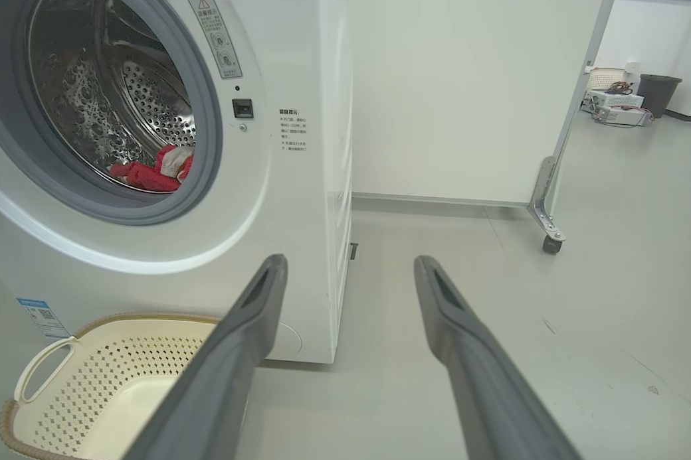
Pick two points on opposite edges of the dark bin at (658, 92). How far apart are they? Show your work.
Physical size ≈ 23.6 cm
Opposite edges: (640, 82), (670, 99)
Size in pixels = √((670 - 640)² + (99 - 82)²) = 34 px
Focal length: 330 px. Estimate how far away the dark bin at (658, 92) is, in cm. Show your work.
Distance from the camera = focal length · physical size / size in pixels = 330 · 23.6 / 34 = 229.1 cm
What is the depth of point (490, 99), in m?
0.823
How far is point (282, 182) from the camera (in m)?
0.371
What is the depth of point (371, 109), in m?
0.880
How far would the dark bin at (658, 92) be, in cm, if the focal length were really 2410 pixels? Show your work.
Distance from the camera = focal length · physical size / size in pixels = 2410 · 23.6 / 34 = 1672.8 cm
